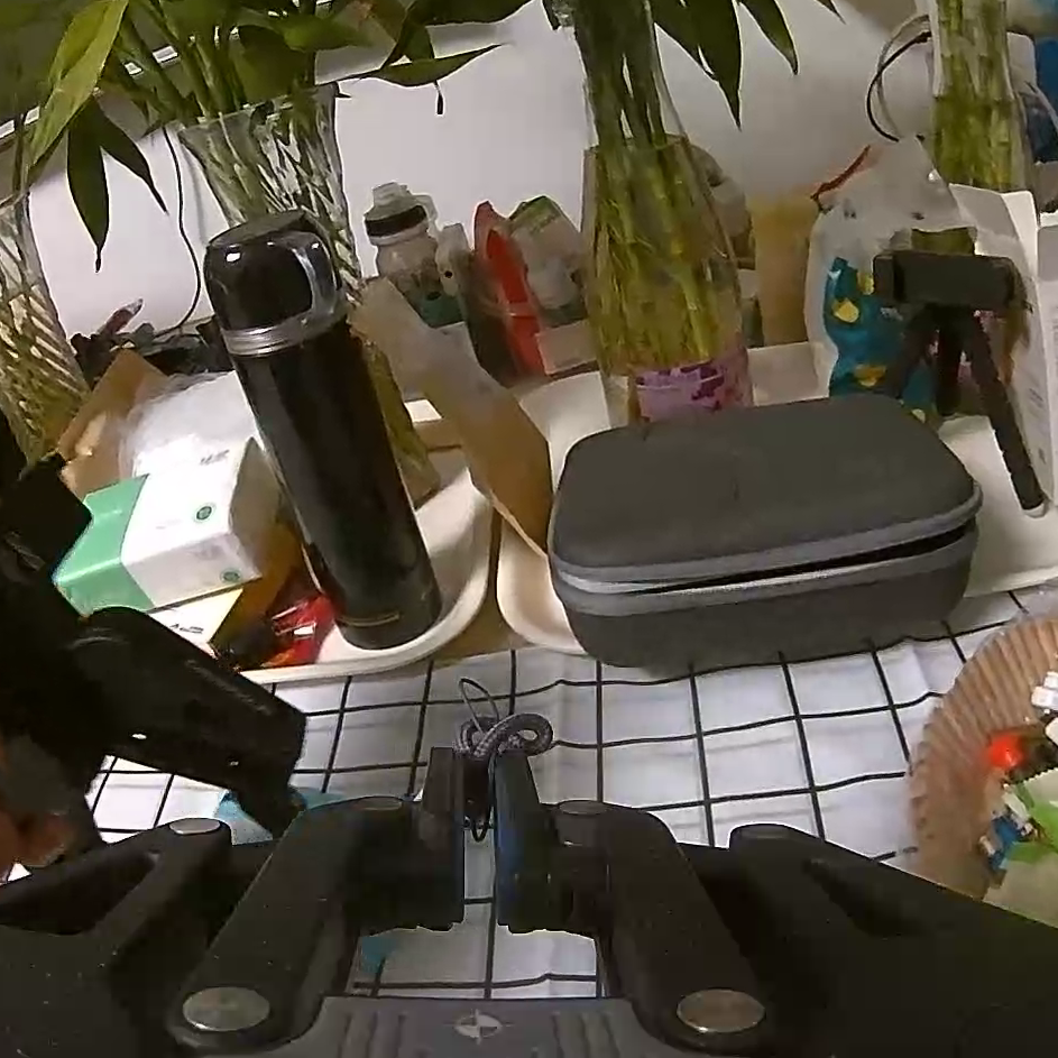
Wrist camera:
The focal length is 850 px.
What does the black flask near [273, 286] measure across? Answer: Approximately 59 millimeters.
Q: distance between the black pouch near [809, 530] and the black flask near [273, 286]? Answer: Approximately 256 millimeters.
Tell me how far into the scene the black pouch near [809, 530] sits, measured from the camera. Answer: Approximately 343 millimeters.
